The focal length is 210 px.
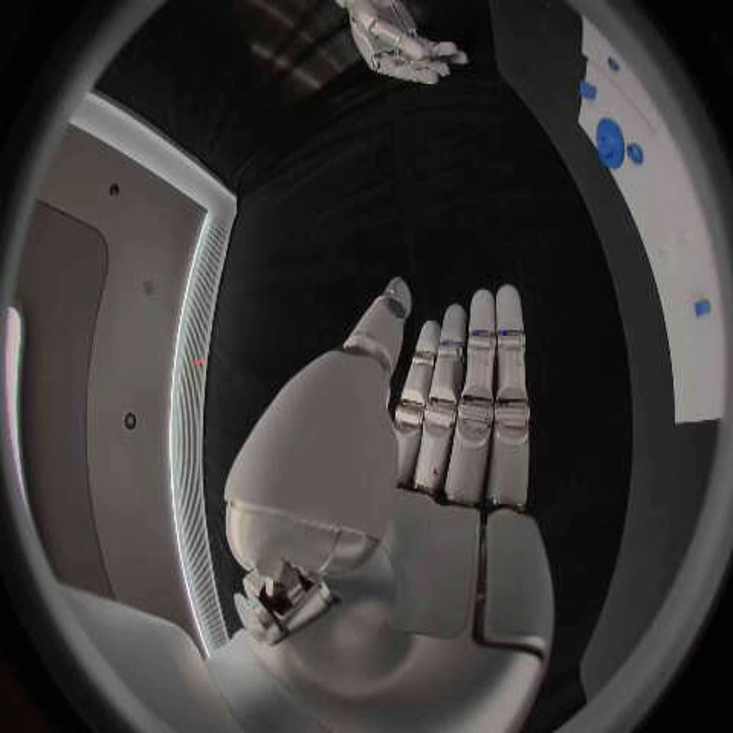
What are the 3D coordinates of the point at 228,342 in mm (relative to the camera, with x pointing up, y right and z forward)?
(102, -789, 1005)

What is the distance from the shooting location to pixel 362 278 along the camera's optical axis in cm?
69.2

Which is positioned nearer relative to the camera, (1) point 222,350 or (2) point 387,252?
(2) point 387,252

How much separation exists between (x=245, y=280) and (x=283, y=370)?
605mm

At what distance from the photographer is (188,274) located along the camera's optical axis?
100.1 cm

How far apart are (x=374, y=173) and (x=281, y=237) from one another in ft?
1.732

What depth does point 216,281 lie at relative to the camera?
1140 millimetres

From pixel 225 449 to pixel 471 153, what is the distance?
152.2 cm

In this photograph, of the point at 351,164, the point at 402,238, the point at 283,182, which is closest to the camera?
the point at 402,238

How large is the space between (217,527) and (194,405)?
561 millimetres

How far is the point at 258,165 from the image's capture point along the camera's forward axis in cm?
111.6

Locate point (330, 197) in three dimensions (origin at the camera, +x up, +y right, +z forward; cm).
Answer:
(62.1, -18.4, 84.1)

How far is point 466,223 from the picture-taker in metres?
0.560

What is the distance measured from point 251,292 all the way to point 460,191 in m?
1.032

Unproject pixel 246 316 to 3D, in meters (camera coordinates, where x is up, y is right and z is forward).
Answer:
(0.203, -0.638, 0.961)

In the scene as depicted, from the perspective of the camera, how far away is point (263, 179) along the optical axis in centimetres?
121.9

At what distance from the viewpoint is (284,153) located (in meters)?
1.086

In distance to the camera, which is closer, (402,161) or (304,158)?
(402,161)

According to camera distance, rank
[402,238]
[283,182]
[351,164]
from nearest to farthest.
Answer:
1. [402,238]
2. [351,164]
3. [283,182]

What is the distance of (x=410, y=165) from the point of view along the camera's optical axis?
689 millimetres

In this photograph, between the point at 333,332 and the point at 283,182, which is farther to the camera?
the point at 283,182

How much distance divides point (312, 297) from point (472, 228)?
0.598m

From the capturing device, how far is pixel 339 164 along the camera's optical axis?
864 millimetres
